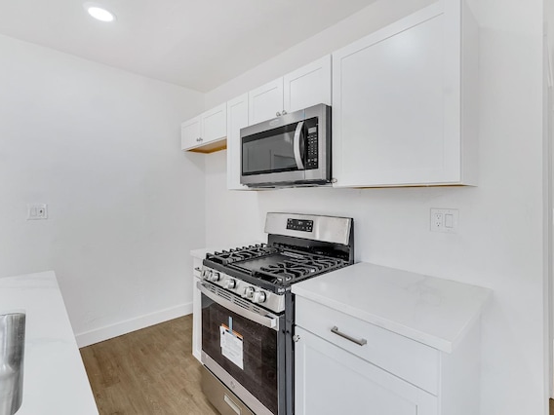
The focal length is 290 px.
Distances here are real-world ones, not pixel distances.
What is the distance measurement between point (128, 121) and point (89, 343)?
210 centimetres

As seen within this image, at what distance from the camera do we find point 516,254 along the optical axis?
1.30 metres

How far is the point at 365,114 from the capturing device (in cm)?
146

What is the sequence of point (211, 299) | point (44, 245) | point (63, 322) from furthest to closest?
1. point (44, 245)
2. point (211, 299)
3. point (63, 322)

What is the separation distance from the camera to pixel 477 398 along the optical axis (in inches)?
52.4

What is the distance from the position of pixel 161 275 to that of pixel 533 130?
3.15 meters

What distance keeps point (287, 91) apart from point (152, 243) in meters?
2.11

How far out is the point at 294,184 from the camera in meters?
1.83

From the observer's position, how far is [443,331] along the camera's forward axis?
942 mm

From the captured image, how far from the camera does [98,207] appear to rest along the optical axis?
271 cm

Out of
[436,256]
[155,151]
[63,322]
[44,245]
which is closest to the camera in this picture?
[63,322]

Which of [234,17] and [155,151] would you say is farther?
[155,151]

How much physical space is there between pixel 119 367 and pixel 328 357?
1.91m

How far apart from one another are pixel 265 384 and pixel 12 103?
274 centimetres

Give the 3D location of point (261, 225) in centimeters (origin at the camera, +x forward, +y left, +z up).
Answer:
(265, 14, -16)

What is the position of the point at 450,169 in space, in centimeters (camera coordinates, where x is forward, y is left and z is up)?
(118, -69, 15)

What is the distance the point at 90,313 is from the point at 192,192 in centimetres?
151

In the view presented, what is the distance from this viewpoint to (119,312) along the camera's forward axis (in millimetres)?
2831

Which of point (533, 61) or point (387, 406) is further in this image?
point (533, 61)

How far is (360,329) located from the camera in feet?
3.69

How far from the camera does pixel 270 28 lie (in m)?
2.11

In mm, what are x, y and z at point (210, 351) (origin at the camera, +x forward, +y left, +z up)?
(1866, 426, -915)
